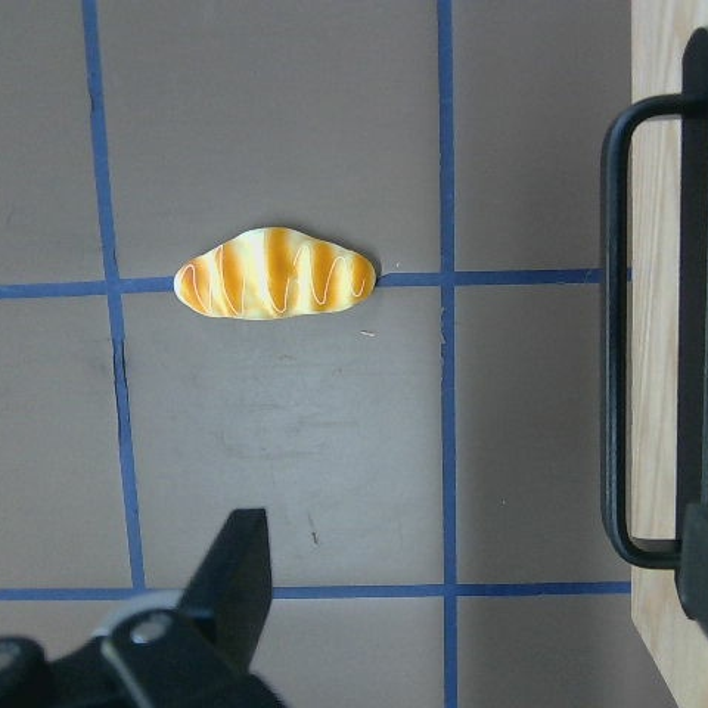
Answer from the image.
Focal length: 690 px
Q: In a straight line, how far is the handle from the fingertips?
A: Around 6.2in.
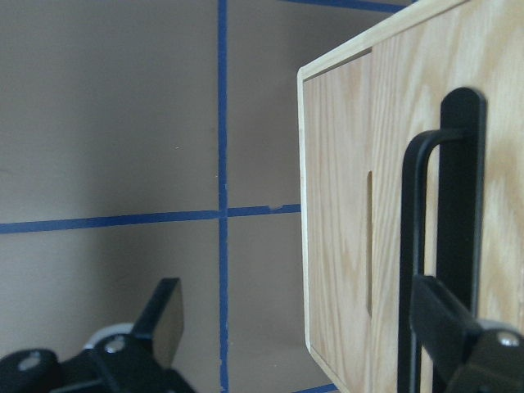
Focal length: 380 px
Q: In a straight line, how far is the handle at (461,135) from the fingertips?
A: Around 4.8in.
